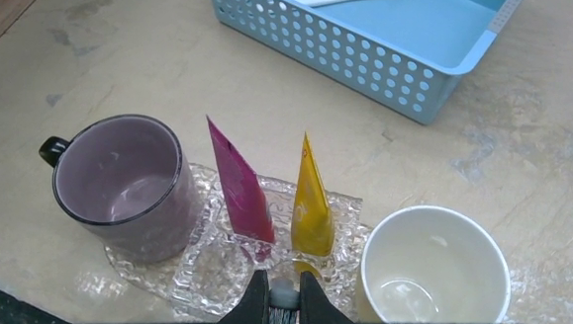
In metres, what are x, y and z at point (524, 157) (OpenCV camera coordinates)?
(0.217, -0.004, 0.387)

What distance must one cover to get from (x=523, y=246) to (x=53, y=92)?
474 millimetres

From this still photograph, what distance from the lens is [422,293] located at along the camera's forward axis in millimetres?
314

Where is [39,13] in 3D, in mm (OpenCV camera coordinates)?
(-298, -179, 522)

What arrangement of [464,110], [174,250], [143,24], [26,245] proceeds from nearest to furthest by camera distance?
[174,250], [26,245], [464,110], [143,24]

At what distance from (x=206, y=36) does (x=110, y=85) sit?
11.8 centimetres

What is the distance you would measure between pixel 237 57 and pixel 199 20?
78 mm

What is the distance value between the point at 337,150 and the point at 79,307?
0.254m

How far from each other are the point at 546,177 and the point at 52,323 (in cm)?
43.2

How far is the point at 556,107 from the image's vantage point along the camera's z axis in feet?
1.366

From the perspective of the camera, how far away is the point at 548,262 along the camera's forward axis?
1.104 ft

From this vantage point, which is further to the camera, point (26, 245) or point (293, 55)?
point (293, 55)

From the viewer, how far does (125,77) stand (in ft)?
1.515

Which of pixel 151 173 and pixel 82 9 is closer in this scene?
pixel 151 173

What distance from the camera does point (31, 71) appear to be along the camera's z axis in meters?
0.473

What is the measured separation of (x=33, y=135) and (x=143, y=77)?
0.122 m

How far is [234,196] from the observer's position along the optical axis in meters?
0.255

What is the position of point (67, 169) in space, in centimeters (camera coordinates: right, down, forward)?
(-15.4, 0.5, 30.4)

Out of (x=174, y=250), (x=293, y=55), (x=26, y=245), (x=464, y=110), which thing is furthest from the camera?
(x=293, y=55)

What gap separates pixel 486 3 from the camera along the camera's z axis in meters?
0.486

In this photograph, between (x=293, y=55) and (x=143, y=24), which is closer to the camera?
(x=293, y=55)

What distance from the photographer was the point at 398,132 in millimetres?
408

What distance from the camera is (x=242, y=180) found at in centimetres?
23.0
